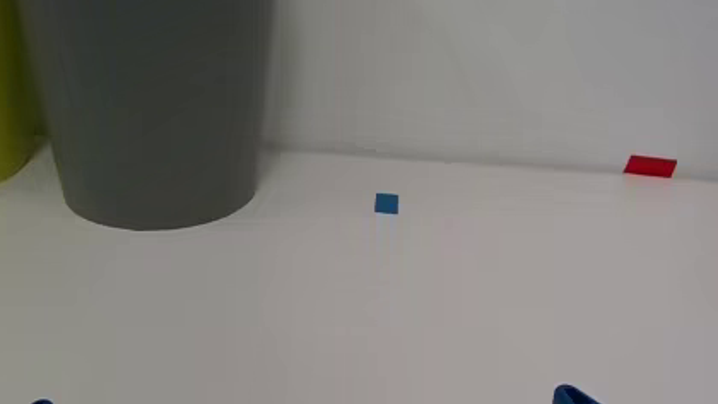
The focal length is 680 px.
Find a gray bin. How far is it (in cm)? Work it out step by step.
Pixel: (149, 48)
Edges: (31, 55), (265, 63)
Apparent span = √((265 − 31)² + (63 − 55)²) = 234 px
True span ≈ 16.0 cm
Depth = focal length × true span ÷ apparent span = 680 × 16.0 ÷ 234 = 46.5 cm
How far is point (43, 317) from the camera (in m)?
0.391
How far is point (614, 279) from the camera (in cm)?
45.5
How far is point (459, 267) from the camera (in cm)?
46.4
